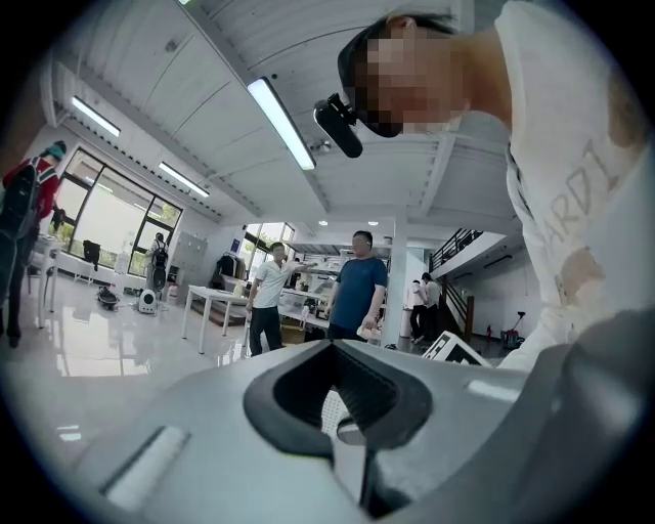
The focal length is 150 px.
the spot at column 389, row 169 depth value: 1.93 metres.
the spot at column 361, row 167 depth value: 2.01 metres.
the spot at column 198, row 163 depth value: 2.03 metres.
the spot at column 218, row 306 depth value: 3.44 metres.
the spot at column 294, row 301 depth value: 2.57 metres.
